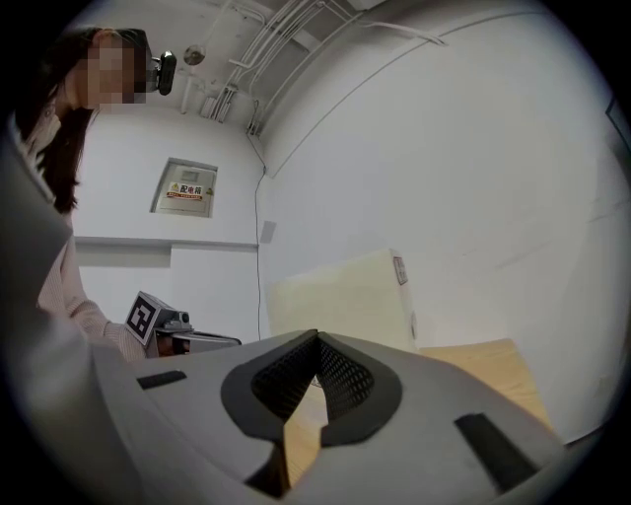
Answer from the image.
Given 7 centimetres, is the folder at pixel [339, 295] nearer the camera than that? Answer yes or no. No.
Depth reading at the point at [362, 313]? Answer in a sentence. From the look of it, the point at [362, 313] is 14.1 centimetres from the camera.
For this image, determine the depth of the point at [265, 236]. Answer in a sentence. The z-distance from the camera to the point at [265, 236] is 112.9 centimetres.
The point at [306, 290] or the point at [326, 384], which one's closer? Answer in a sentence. Out of the point at [326, 384] and the point at [306, 290], closest to the camera is the point at [326, 384].
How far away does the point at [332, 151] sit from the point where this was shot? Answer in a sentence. Along the camera's viewing axis, the point at [332, 151] is 73.2 centimetres out.
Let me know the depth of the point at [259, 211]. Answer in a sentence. The camera is separated from the point at [259, 211] by 114.4 centimetres.
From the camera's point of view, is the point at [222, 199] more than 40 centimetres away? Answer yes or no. Yes.
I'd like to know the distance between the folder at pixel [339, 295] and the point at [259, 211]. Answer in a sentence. distance from the folder at pixel [339, 295] to the point at [259, 211] is roughly 117.2 centimetres
